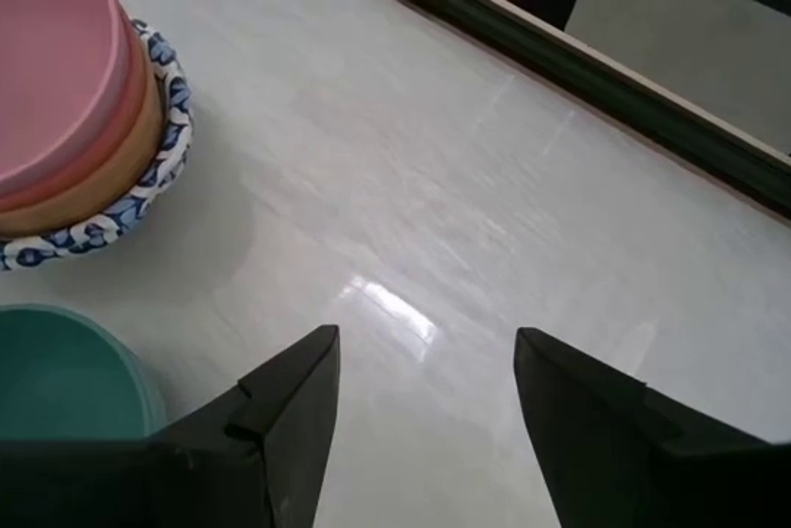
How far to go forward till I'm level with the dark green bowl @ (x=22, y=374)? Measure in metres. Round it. 0.14 metres.
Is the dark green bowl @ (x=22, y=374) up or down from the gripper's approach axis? Down.
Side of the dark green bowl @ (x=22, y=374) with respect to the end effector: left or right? Left.
